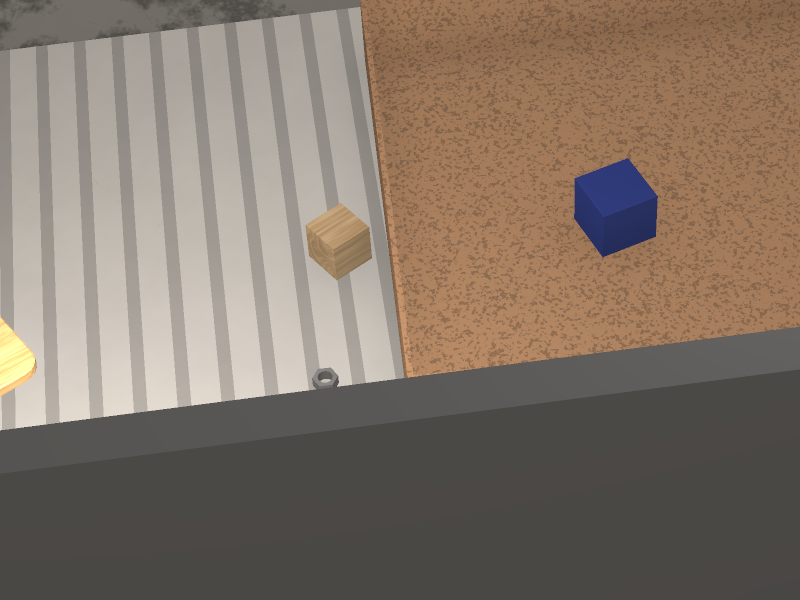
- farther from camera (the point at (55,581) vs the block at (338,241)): the block at (338,241)
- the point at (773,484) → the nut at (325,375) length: 2.5 feet
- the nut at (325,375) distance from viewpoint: 5.3 feet
